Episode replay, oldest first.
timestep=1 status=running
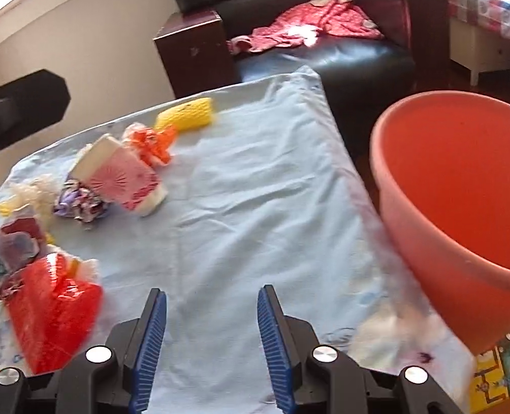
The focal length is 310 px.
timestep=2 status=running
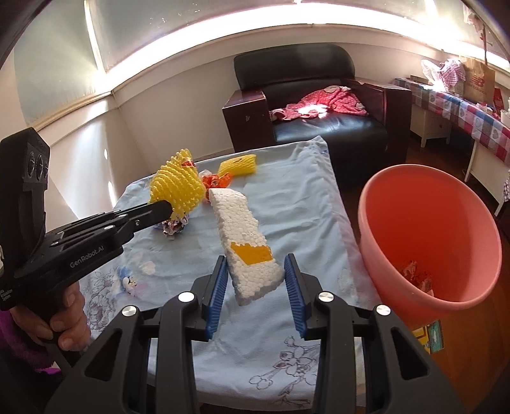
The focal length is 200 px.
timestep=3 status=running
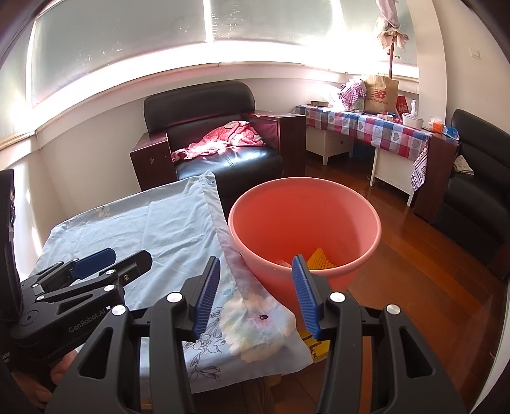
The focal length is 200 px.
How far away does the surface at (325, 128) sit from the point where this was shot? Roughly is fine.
The surface at (325, 128) appears at a camera distance of 150 centimeters.

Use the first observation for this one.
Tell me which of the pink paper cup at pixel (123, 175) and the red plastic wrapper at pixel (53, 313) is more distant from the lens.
Given the pink paper cup at pixel (123, 175) and the red plastic wrapper at pixel (53, 313), the farther one from the lens is the pink paper cup.

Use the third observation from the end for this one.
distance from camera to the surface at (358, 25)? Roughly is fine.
As far as I can tell, the surface at (358, 25) is 94 centimeters from the camera.

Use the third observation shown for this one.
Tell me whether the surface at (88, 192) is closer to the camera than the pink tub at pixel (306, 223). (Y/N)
N.

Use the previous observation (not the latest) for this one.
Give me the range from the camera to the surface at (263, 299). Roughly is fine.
Relative to the camera, the surface at (263, 299) sits at a depth of 19 centimeters.

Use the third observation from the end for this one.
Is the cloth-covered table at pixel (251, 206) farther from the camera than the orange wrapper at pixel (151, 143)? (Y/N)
N.

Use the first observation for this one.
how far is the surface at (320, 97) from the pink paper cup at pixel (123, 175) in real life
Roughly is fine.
The surface at (320, 97) lies at a distance from the pink paper cup at pixel (123, 175) of about 27 centimeters.

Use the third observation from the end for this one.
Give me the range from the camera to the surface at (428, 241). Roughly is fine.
The camera is separated from the surface at (428, 241) by 16 centimeters.

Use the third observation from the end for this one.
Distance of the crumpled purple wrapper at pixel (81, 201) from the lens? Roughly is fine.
Measured from the camera, the crumpled purple wrapper at pixel (81, 201) is 29 centimeters away.

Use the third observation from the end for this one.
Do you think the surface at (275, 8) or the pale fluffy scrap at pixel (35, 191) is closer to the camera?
Between the surface at (275, 8) and the pale fluffy scrap at pixel (35, 191), the one that comes first in depth is the pale fluffy scrap at pixel (35, 191).

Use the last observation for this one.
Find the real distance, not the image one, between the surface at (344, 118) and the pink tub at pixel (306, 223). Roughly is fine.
The vector from the surface at (344, 118) to the pink tub at pixel (306, 223) has a length of 131 centimeters.

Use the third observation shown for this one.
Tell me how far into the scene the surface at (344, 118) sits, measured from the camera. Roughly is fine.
As far as I can tell, the surface at (344, 118) is 129 centimeters from the camera.

